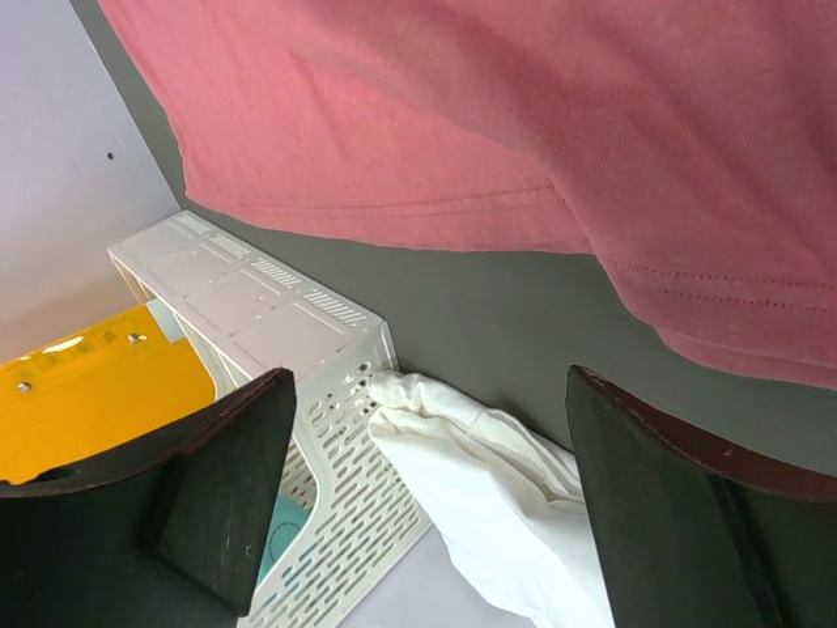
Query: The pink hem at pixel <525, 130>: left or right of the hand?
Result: right
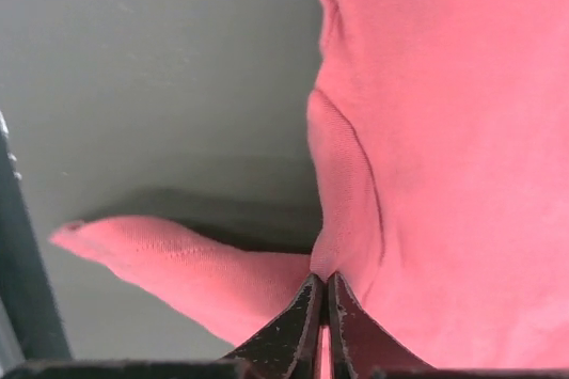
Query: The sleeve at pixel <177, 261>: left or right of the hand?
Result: left
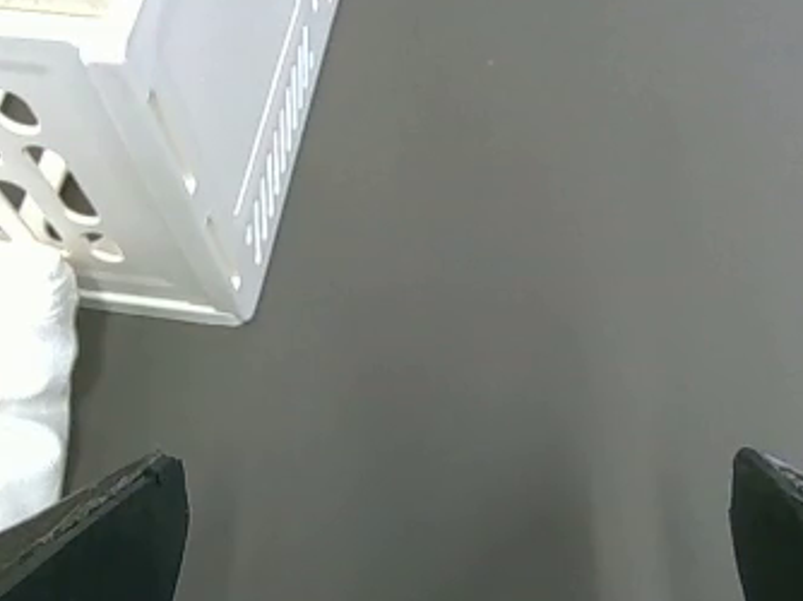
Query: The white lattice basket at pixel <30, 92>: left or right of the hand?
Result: left
